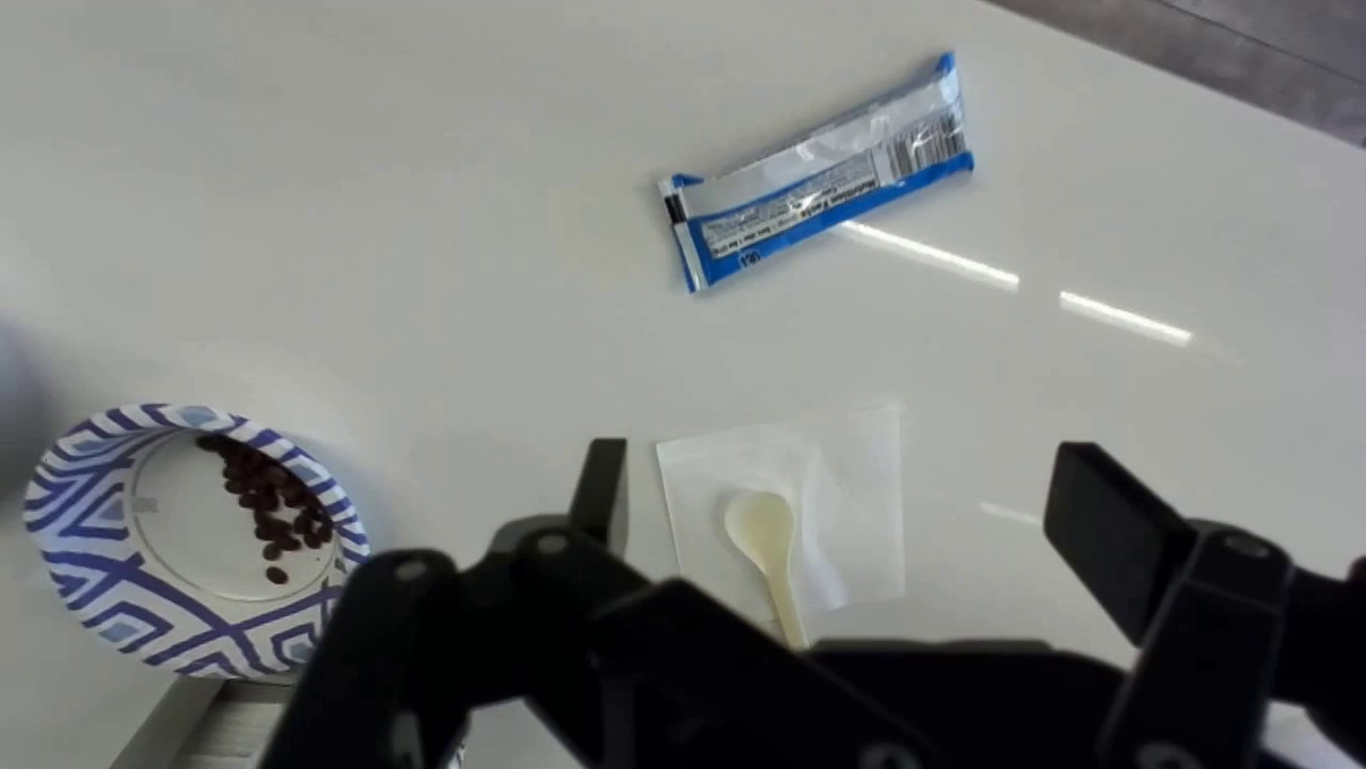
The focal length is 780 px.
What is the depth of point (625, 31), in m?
0.316
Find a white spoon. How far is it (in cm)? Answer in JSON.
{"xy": [762, 529], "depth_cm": 41.4}
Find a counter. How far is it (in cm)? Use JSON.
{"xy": [449, 213], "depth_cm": 34.2}
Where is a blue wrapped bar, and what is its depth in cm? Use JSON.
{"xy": [822, 176], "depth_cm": 32.9}
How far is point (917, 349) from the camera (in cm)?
37.8
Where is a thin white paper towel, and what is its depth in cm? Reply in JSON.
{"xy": [858, 481], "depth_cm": 40.5}
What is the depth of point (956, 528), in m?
0.419
